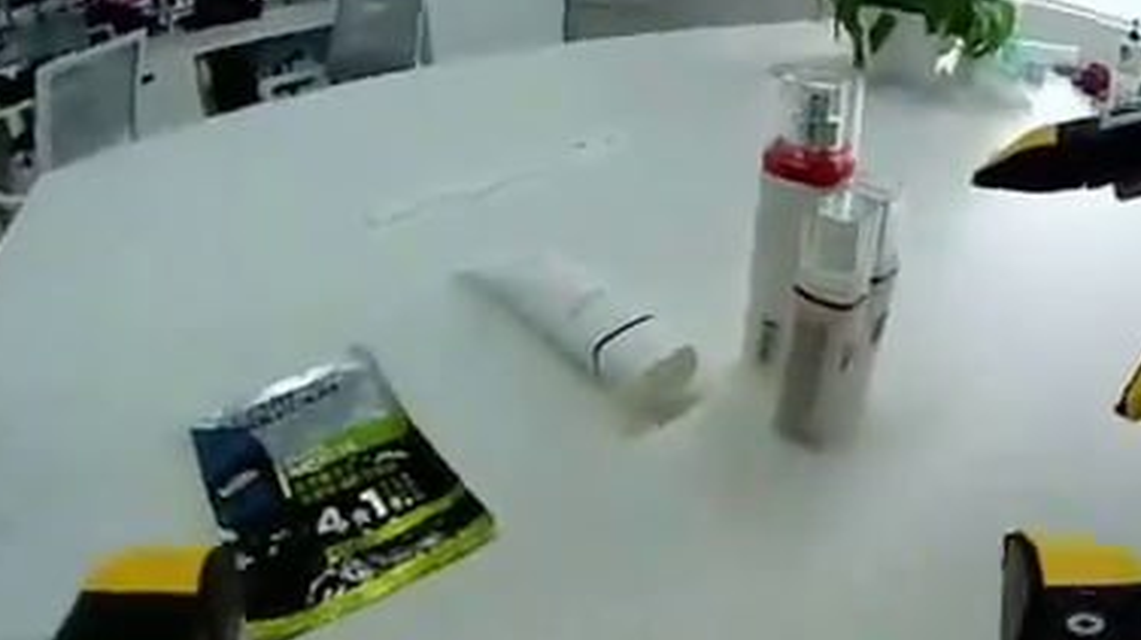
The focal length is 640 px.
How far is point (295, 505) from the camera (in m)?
0.249
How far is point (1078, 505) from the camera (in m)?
0.237
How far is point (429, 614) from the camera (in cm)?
21.1
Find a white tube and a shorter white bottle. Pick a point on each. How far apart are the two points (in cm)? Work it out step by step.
White tube: at (605, 332), depth: about 33.2 cm
Shorter white bottle: at (823, 392), depth: about 27.7 cm
Difference in the image plane: about 10.3 cm
Depth difference = 33.2 - 27.7 = 5.5 cm
Total distance = sqrt(difference in the image plane^2 + depth difference^2) = sqrt(10.3^2 + 5.5^2) = 11.7 cm
